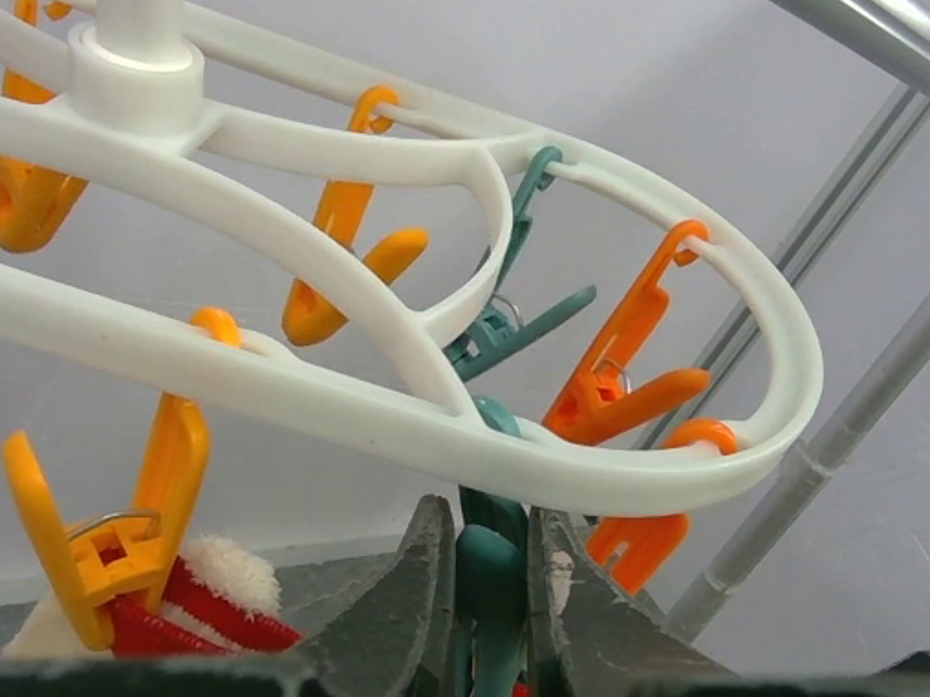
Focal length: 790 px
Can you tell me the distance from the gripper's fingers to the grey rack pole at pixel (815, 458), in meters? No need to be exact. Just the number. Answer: 0.33
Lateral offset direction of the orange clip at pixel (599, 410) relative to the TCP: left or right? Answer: right
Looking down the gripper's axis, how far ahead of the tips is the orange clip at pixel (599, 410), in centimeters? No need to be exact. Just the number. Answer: 6
